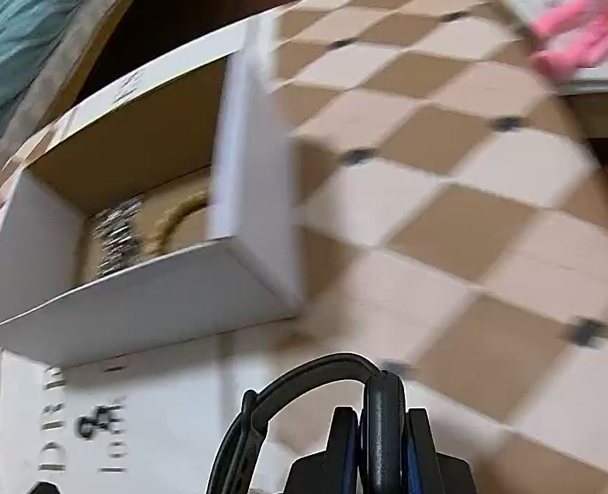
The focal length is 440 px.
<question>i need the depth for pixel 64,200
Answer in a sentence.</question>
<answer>In camera coordinates, pixel 64,200 has a depth of 0.287 metres.</answer>
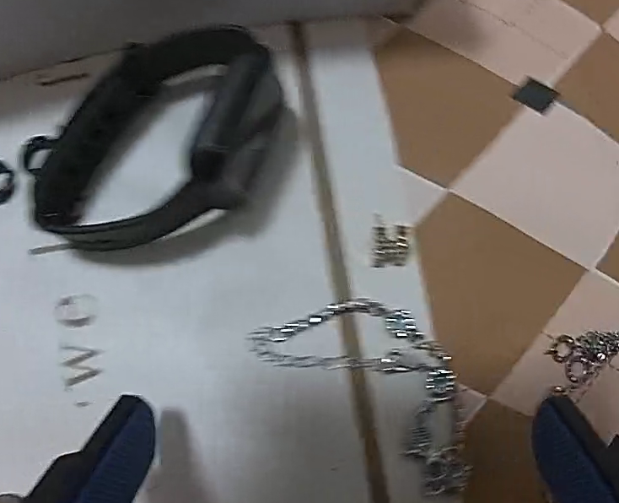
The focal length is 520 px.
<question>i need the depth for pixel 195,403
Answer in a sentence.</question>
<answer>In camera coordinates, pixel 195,403 has a depth of 0.131 metres.</answer>
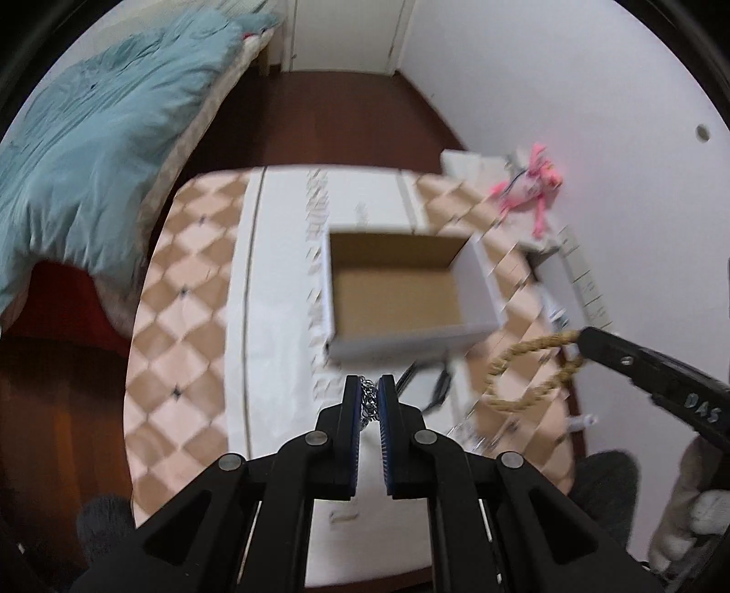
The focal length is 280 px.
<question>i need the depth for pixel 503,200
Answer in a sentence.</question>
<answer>In camera coordinates, pixel 503,200 has a depth of 0.829 metres.</answer>
